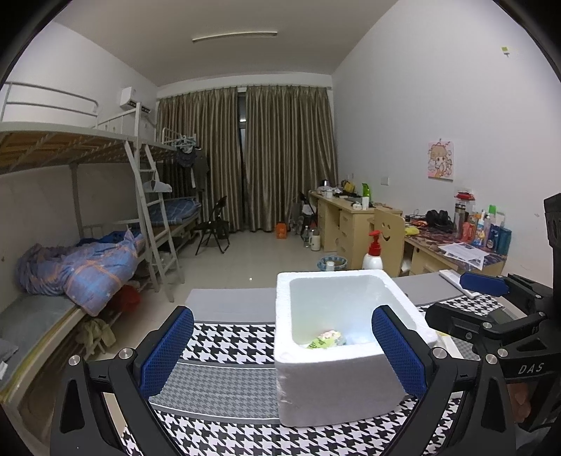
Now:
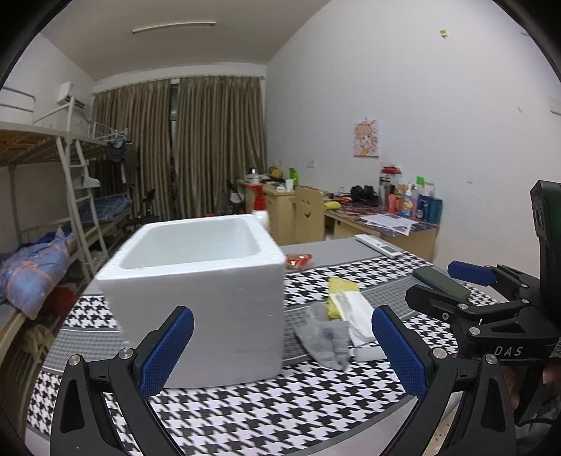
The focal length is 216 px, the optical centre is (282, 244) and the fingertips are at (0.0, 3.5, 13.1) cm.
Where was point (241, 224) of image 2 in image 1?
[374, 280]
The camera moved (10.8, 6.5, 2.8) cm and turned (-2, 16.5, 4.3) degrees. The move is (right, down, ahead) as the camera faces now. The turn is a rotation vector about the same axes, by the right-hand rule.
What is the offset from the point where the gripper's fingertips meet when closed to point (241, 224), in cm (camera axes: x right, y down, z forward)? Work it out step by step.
Same point in image 1: (374, 280)
Lens distortion: too large to triangulate
Estimated depth ≈ 31.4 cm
Right of the camera = (x - centre x) · depth / focal length = (241 - 282) · 31.4 / 216 = -6.0 cm
Down from the camera = (y - centre y) · depth / focal length = (224 - 244) · 31.4 / 216 = -2.9 cm
Offset = (right, down, depth) - fingertips = (-6.0, -2.9, 31.4) - (0.0, 3.5, 13.1) = (-6.0, -6.4, 18.3) cm
Between the fingers? no
